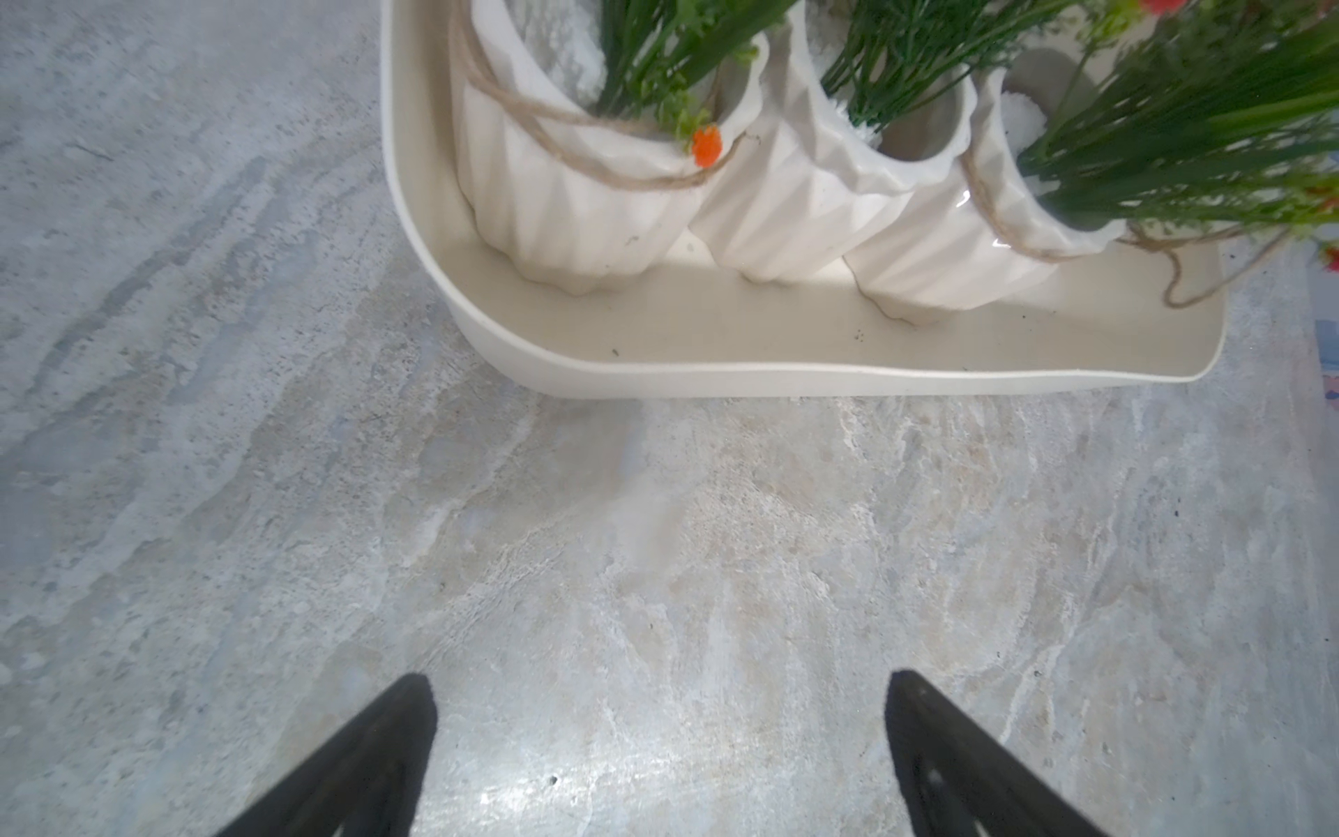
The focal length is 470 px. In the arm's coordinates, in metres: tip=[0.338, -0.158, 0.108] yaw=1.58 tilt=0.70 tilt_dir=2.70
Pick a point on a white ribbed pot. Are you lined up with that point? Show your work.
White ribbed pot: at (579, 231)
Spot straight below the gripper: (578, 599)
Gap right in the picture ~ -0.013 m
Gap up in the picture ~ 0.110 m
Picture right, in the arm's axes = (cos(yaw), sin(yaw)) = (cos(1.58), sin(1.58)) = (-0.009, 1.000)
Picture up, in the arm's axes = (-sin(yaw), cos(yaw)) = (-1.000, -0.009)
Move = gap right * picture right + gap up * picture up = -0.013 * (-0.009, 1.000) + 0.110 * (-1.000, -0.009) = (-0.110, -0.014) m
New position = tip + move = (0.338, -0.158) + (-0.110, -0.014) = (0.228, -0.172) m
Length of the move = sqrt((-0.110)**2 + (-0.014)**2) = 0.111 m
Lined up (within 0.02 m)? 0.111 >= 0.02, so no
